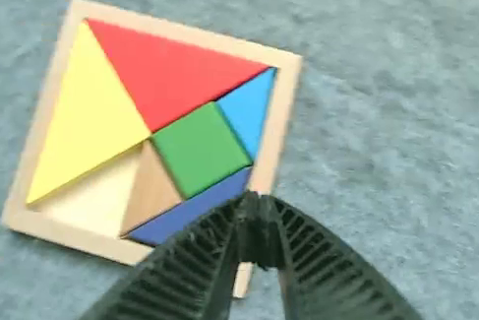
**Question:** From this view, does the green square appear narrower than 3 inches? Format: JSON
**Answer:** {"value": true}

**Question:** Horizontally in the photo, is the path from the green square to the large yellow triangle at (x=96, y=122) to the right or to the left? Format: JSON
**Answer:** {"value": "left"}

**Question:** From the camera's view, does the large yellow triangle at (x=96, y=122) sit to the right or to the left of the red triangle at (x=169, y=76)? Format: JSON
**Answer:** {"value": "left"}

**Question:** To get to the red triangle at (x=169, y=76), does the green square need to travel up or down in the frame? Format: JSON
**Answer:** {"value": "up"}

